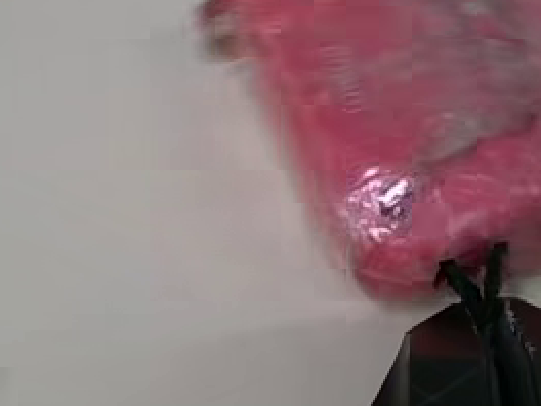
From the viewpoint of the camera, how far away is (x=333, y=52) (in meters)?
0.112

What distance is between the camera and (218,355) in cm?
9.7

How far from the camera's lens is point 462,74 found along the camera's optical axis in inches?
4.17

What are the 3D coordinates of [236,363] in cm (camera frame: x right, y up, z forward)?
(-0.4, -1.9, 9.6)

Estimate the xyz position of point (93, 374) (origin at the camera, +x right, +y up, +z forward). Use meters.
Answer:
(-0.021, -0.020, 0.099)

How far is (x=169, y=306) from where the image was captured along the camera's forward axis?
0.103 meters

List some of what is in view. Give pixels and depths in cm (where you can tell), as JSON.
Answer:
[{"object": "short black cord", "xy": [466, 283]}, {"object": "tape measure", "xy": [464, 105], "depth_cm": 10.3}]

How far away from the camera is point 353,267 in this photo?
0.322 feet

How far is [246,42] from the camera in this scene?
121 millimetres

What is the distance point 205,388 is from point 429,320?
0.027 meters

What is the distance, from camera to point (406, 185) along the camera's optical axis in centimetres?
9.7

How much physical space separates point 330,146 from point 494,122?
0.069 feet

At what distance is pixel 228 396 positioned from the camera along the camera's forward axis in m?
0.094

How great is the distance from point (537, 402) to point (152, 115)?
0.246 feet
